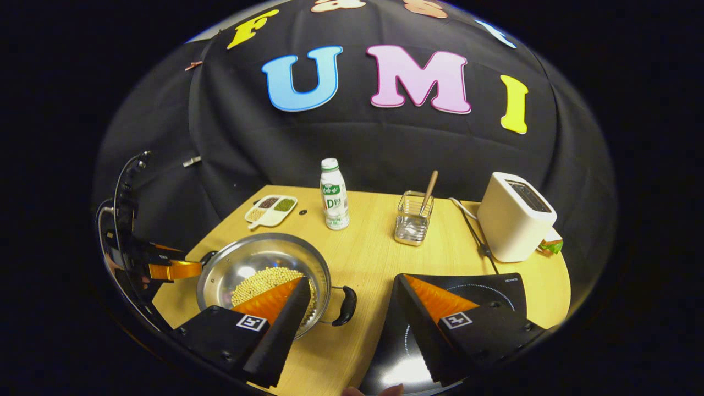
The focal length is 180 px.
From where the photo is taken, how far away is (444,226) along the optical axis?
1.509 ft

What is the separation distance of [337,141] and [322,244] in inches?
17.81

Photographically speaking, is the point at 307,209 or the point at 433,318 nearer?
the point at 433,318

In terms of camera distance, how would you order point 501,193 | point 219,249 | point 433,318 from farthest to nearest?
point 219,249
point 501,193
point 433,318

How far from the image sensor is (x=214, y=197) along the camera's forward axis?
75.1 cm

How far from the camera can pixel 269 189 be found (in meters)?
0.76

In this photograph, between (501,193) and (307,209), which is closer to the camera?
(501,193)

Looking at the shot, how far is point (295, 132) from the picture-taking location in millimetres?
653

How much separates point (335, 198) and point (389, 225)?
0.18 meters

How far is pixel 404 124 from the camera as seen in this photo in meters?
0.58

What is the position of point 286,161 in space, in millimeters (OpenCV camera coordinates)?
(-292, -204, 724)

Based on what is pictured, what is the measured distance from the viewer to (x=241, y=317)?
6.2cm

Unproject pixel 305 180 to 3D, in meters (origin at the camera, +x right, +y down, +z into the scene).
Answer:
(-0.213, -0.114, 0.778)

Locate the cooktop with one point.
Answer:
(402, 373)

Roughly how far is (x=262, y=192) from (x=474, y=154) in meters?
0.94

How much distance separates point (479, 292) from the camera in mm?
225

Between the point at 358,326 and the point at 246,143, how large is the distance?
0.83 metres

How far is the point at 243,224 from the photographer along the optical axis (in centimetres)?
52.3
